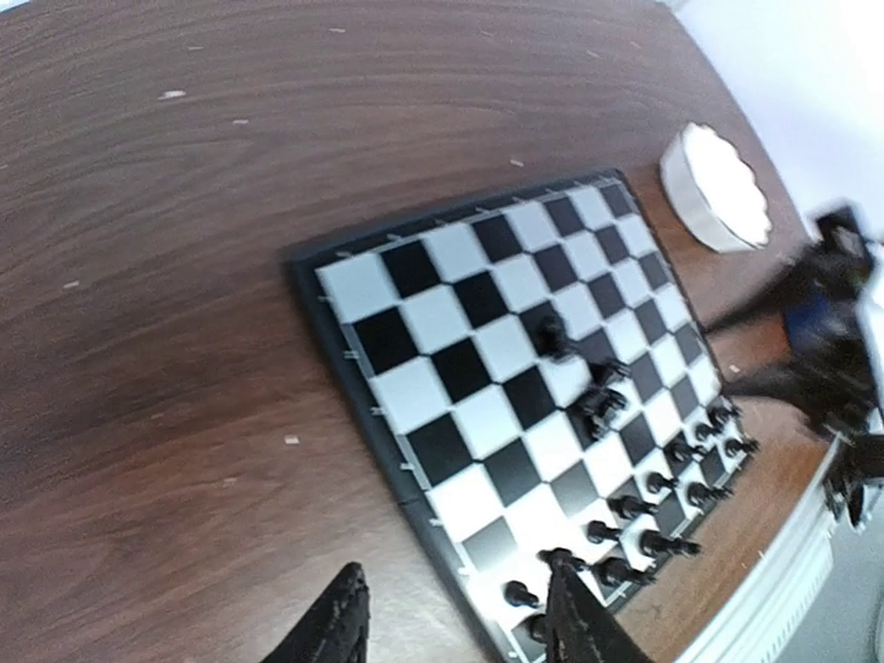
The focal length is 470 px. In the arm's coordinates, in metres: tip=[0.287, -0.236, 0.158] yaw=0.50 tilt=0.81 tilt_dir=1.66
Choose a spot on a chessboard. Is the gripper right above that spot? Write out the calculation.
Chessboard: at (514, 346)
Going straight down, the gripper lands at: (347, 526)
Offset right in the picture ≈ 0.089 m
Offset up in the picture ≈ 0.104 m
Picture right, in the arm's axes = (cos(yaw), sin(yaw)) = (cos(0.50), sin(0.50)) = (0.878, 0.479)
Picture up, in the arm's axes = (-sin(yaw), cos(yaw)) = (-0.479, 0.878)
Move = offset right * picture right + offset up * picture up = 0.089 * (0.878, 0.479) + 0.104 * (-0.479, 0.878) = (0.028, 0.134) m
Goal = tip + move = (0.287, -0.236) + (0.028, 0.134) = (0.315, -0.102) m
Distance to move = sqrt(0.028^2 + 0.134^2) = 0.137 m
Lined up (within 0.02 m)? 0.137 >= 0.02, so no
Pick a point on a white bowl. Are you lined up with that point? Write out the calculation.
White bowl: at (716, 199)
Going straight down, the gripper lands at: (347, 526)
Offset right in the picture ≈ 0.301 m
Offset up in the picture ≈ 0.265 m
Picture right, in the arm's axes = (cos(yaw), sin(yaw)) = (cos(0.50), sin(0.50)) = (0.878, 0.479)
Picture up, in the arm's axes = (-sin(yaw), cos(yaw)) = (-0.479, 0.878)
Move = offset right * picture right + offset up * picture up = 0.301 * (0.878, 0.479) + 0.265 * (-0.479, 0.878) = (0.137, 0.377) m
Goal = tip + move = (0.287, -0.236) + (0.137, 0.377) = (0.424, 0.141) m
Distance to move = sqrt(0.137^2 + 0.377^2) = 0.401 m
Lined up (within 0.02 m)? 0.401 >= 0.02, so no
